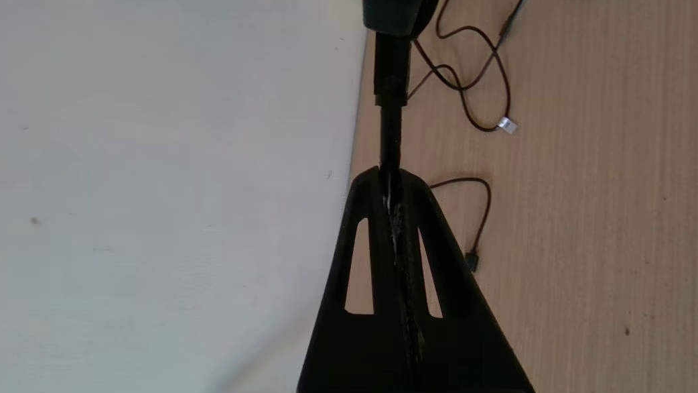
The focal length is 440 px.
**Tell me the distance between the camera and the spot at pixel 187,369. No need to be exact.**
about 17 inches

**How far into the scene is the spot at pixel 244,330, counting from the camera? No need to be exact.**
about 19 inches

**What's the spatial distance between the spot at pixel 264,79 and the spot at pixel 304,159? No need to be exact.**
about 4 inches

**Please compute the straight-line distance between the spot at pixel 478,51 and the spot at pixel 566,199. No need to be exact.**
about 8 inches

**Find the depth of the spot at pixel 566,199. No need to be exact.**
about 15 inches

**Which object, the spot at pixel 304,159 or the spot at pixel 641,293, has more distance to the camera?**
the spot at pixel 304,159

